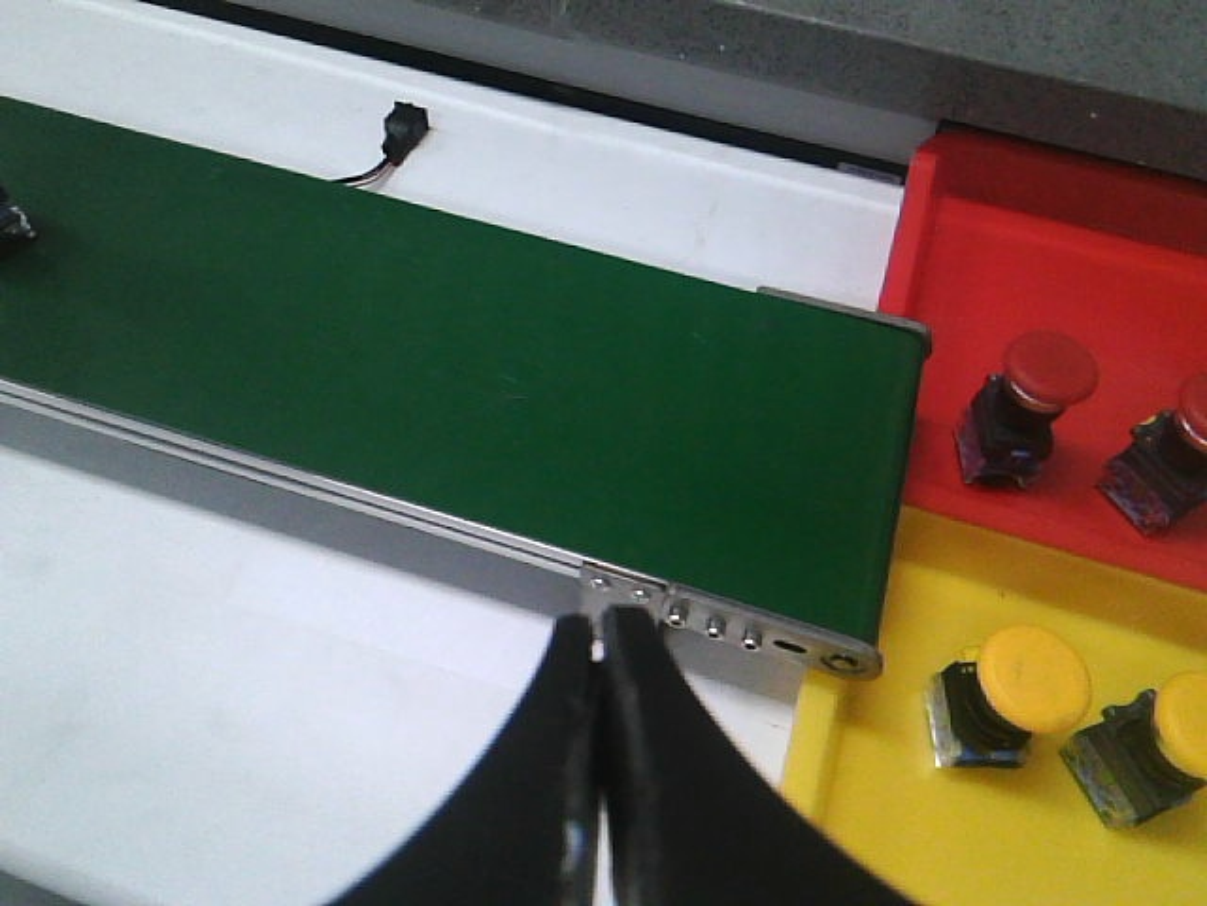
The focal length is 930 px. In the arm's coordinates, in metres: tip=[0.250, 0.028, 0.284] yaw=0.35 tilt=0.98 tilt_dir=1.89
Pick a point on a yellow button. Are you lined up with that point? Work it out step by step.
Yellow button: pixel (1032, 678)
Spot straight below the gripper: below the image
Offset right in the image ~ 0.147 m
Offset up in the image ~ 0.072 m
Image right, in the arm's axes = (cos(yaw), sin(yaw)) = (cos(0.35), sin(0.35)) = (0.939, 0.343)
Image up, in the arm's axes = (-sin(yaw), cos(yaw)) = (-0.343, 0.939)
Move = offset right * image right + offset up * image up = 0.147 * (0.939, 0.343) + 0.072 * (-0.343, 0.939) = (0.113, 0.118) m
Target = tip + move = (0.250, 0.028) + (0.113, 0.118) = (0.363, 0.146) m
Distance to move = sqrt(0.113**2 + 0.118**2) = 0.163 m
Lined up (within 0.02 m)? 0.163 >= 0.02, so no
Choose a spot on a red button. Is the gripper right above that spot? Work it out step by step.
Red button: pixel (1049, 367)
Spot straight below the gripper: below the image
Offset right in the image ~ 0.186 m
Offset up in the image ~ 0.199 m
Image right, in the arm's axes = (cos(yaw), sin(yaw)) = (cos(0.35), sin(0.35)) = (0.939, 0.343)
Image up, in the arm's axes = (-sin(yaw), cos(yaw)) = (-0.343, 0.939)
Move = offset right * image right + offset up * image up = 0.186 * (0.939, 0.343) + 0.199 * (-0.343, 0.939) = (0.106, 0.251) m
Target = tip + move = (0.250, 0.028) + (0.106, 0.251) = (0.356, 0.279) m
Distance to move = sqrt(0.106**2 + 0.251**2) = 0.272 m
Lined up (within 0.02 m)? 0.272 >= 0.02, so no
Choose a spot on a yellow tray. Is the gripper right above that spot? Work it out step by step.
Yellow tray: pixel (983, 838)
Spot straight below the gripper: below the image
Offset right in the image ~ 0.148 m
Offset up in the image ~ 0.038 m
Image right, in the arm's axes = (cos(yaw), sin(yaw)) = (cos(0.35), sin(0.35)) = (0.939, 0.343)
Image up, in the arm's axes = (-sin(yaw), cos(yaw)) = (-0.343, 0.939)
Move = offset right * image right + offset up * image up = 0.148 * (0.939, 0.343) + 0.038 * (-0.343, 0.939) = (0.126, 0.086) m
Target = tip + move = (0.250, 0.028) + (0.126, 0.086) = (0.376, 0.114) m
Distance to move = sqrt(0.126**2 + 0.086**2) = 0.153 m
Lined up (within 0.02 m)? 0.153 >= 0.02, so no
